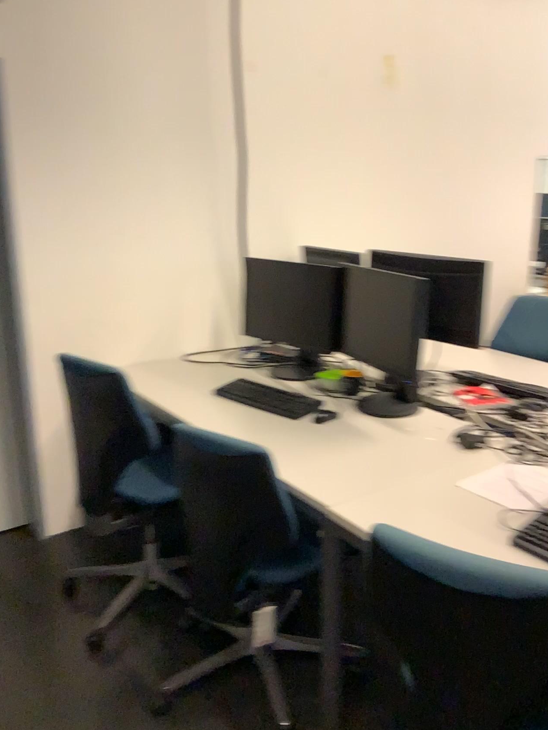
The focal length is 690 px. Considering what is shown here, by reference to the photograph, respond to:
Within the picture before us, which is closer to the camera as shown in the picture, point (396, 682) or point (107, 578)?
point (396, 682)

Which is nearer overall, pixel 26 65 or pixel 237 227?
pixel 26 65

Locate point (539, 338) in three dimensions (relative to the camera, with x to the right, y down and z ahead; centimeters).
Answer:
(130, -13, 338)

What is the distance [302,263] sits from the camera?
3043 mm

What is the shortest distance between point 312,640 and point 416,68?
9.77 ft

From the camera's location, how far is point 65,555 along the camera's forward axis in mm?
2992

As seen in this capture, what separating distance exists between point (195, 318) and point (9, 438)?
1.01 m

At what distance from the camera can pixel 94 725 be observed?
2.10 metres

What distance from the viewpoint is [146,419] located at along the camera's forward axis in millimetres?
2421

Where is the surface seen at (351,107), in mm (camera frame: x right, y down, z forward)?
(403, -1341, 3562)

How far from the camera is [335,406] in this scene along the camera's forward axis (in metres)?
2.60

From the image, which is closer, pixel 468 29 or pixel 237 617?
pixel 237 617

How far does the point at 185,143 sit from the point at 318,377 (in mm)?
1224

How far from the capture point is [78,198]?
2.89 metres

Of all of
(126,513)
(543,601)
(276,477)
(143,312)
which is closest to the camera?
(543,601)

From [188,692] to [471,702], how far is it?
1.22 metres

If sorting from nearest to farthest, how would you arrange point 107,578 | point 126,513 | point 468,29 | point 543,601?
point 543,601 < point 126,513 < point 107,578 < point 468,29

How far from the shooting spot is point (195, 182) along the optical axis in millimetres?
3173

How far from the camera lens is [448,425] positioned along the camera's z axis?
2422 mm

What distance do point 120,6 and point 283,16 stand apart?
824 millimetres

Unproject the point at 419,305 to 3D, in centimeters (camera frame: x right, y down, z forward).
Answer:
(50, -20, 235)

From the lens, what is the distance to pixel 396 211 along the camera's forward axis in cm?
391

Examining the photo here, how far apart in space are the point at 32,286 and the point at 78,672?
59.0 inches
